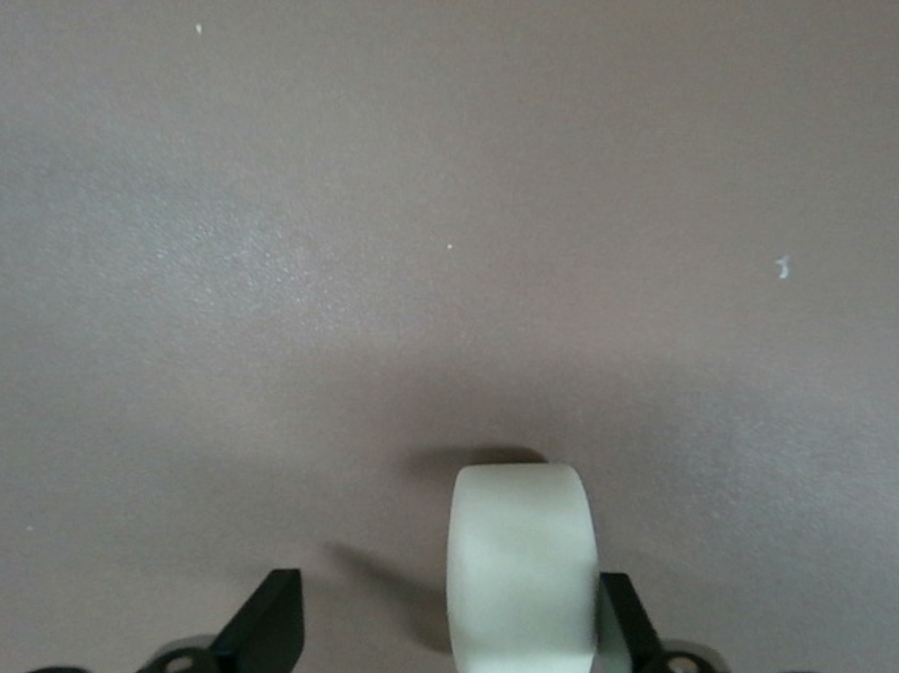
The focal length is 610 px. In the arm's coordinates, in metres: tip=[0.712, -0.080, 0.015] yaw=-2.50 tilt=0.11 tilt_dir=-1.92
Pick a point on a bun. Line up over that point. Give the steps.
Bun: pixel (517, 577)
Spot straight below the gripper: (448, 617)
Error right in the image ~ 0.015 m
Error up in the image ~ 0.019 m
Image right, in the arm's axes = (cos(yaw), sin(yaw)) = (cos(-2.50), sin(-2.50)) = (-0.801, -0.598)
Image up, in the arm's axes = (-sin(yaw), cos(yaw)) = (0.598, -0.801)
Move = error right * image right + error up * image up = 0.015 * (-0.801, -0.598) + 0.019 * (0.598, -0.801) = (-0.001, -0.024) m
Target = tip + move = (0.712, -0.080) + (-0.001, -0.024) = (0.711, -0.104) m
Length of the move = sqrt((-0.001)**2 + (-0.024)**2) = 0.024 m
Lined up before the move (within 0.02 m)? 0.024 >= 0.02, so no
